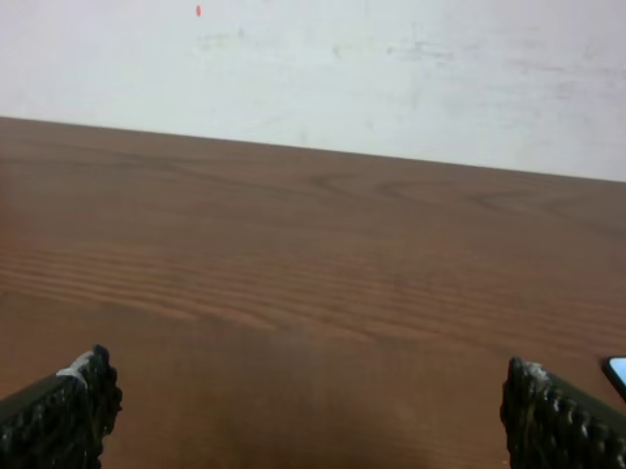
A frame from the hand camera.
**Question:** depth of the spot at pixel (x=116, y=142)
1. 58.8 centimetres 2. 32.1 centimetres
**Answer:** 1.

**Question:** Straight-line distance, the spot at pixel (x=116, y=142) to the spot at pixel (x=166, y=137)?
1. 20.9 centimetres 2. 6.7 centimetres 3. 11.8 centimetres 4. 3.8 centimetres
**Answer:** 2.

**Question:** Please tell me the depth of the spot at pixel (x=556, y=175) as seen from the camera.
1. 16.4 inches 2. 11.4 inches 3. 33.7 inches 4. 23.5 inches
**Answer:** 4.

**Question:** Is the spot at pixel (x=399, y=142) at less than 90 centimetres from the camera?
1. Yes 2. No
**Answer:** 1.

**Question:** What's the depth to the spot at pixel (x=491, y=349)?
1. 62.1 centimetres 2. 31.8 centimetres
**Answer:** 2.

